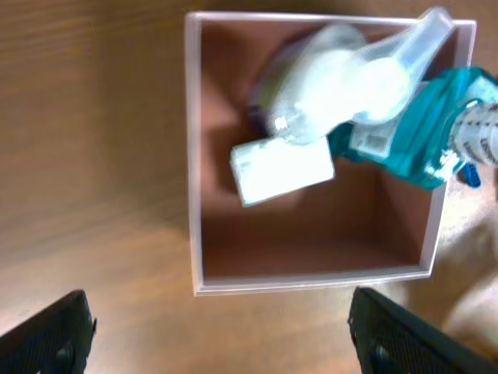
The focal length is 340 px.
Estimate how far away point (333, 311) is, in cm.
38.0
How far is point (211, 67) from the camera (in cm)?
29.2
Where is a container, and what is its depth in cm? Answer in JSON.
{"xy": [195, 209], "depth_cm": 24.3}
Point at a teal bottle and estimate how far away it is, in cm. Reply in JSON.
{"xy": [421, 136], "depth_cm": 20.5}
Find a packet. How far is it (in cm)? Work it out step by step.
Location: (283, 168)
Opposite edges: (235, 178), (329, 152)
Size in pixels = sqrt((329 - 235)^2 + (178 - 152)^2) = 98 px
Physical size: about 8.7 cm
Distance from the camera = focal length * physical size / size in pixels = 340 * 8.7 / 98 = 30.2 cm
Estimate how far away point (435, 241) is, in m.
0.265
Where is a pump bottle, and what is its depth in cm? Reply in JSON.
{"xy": [338, 87], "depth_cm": 15.8}
